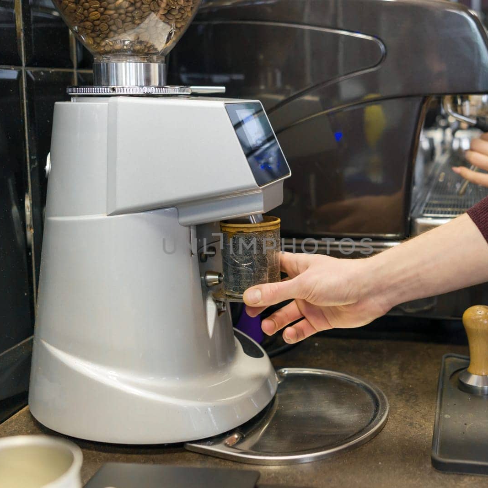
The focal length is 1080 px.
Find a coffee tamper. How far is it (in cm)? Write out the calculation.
Pixel: (480, 352)
Endpoints: (480, 305), (481, 394)
Size in the image = sqrt((481 - 480)**2 + (394 - 305)**2) = 89 px
Real size ~ 9.0 cm
Depth = focal length * real size / size in the image = 1080 * 9.0 / 89 = 109.2 cm
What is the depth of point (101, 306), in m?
0.939
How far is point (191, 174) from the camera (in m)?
0.910
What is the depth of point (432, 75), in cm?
113.8
